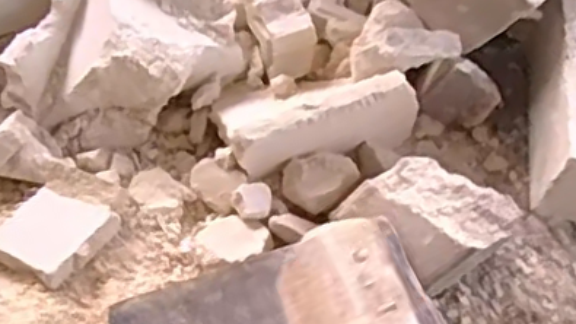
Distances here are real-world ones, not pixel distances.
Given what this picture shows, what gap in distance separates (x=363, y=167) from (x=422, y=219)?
0.394ft

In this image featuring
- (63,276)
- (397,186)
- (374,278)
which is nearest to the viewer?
(374,278)

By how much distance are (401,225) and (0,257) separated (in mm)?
327

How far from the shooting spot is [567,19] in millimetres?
779

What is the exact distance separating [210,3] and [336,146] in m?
0.178

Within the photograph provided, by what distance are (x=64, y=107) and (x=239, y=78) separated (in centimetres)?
17.4

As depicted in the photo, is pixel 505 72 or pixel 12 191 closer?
pixel 12 191

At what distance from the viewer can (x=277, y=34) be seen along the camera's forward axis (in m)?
0.789

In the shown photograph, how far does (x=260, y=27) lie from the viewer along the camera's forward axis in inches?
31.96

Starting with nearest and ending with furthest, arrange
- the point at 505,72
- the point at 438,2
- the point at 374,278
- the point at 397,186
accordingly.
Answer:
the point at 374,278 < the point at 397,186 < the point at 438,2 < the point at 505,72

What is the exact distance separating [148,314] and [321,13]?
0.363 m

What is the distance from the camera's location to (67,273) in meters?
0.637

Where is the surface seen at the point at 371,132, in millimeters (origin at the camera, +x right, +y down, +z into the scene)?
(75, -27, 769)

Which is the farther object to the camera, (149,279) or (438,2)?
(438,2)

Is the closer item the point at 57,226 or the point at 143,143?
the point at 57,226

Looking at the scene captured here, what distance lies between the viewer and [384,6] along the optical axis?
80.6 cm

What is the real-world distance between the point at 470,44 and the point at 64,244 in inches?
16.20

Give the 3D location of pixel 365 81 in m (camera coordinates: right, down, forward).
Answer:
(0.068, -0.072, 0.750)

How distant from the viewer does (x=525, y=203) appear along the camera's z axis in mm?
795

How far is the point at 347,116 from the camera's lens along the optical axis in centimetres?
74.3

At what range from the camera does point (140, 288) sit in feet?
2.201

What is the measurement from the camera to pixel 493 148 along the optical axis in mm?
823

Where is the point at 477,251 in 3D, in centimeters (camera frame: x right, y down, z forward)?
(14.8, 7.1, 67.2)
